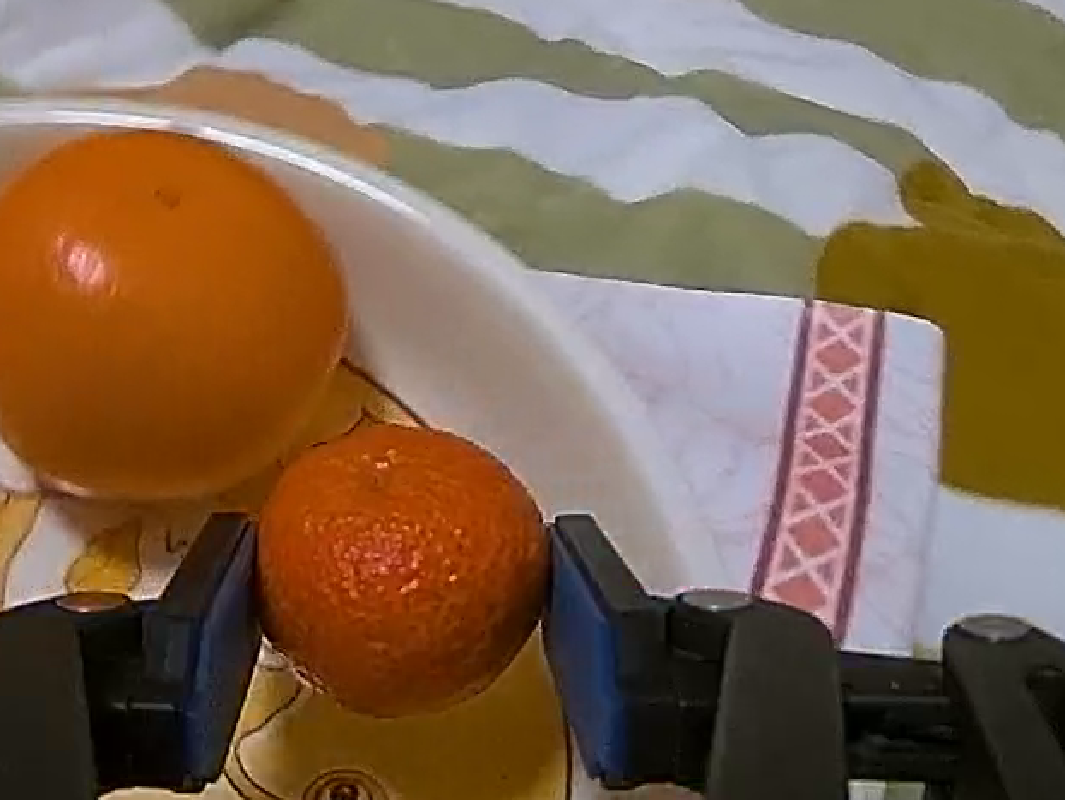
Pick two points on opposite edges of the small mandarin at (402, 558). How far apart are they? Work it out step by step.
Real span ≈ 3.2 cm
Endpoints: (402, 423), (402, 716)
Span in the image = 716 - 423 = 293 px
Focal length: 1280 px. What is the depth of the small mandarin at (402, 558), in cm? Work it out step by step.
Distance = focal length · real span / span in the image = 1280 · 3.2 / 293 = 14.0 cm
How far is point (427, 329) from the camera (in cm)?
20.6
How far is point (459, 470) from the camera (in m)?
0.136
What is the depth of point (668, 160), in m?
0.453
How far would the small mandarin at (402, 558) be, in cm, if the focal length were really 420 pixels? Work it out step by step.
Distance = focal length · real span / span in the image = 420 · 3.2 / 293 = 4.6 cm
